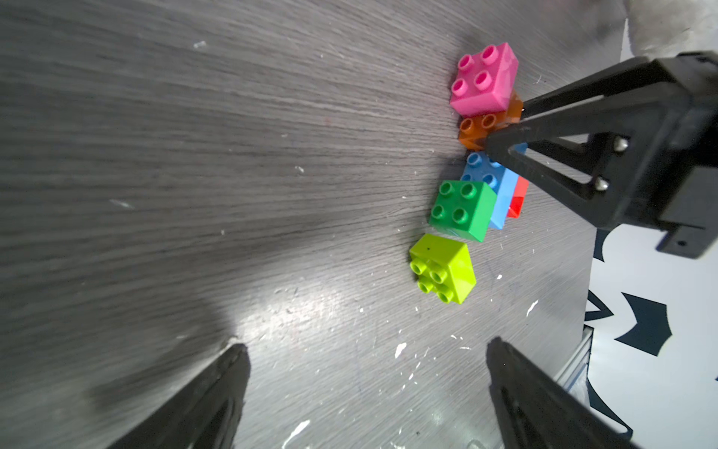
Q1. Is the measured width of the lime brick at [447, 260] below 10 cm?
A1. yes

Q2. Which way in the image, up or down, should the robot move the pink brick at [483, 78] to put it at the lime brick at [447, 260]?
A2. down

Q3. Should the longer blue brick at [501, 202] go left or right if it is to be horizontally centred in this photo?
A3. left

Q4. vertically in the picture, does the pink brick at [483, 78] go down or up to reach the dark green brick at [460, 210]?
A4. down

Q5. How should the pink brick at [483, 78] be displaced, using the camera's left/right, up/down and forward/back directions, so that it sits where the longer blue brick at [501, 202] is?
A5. right: 1.8 cm, down: 7.0 cm and forward: 1.4 cm

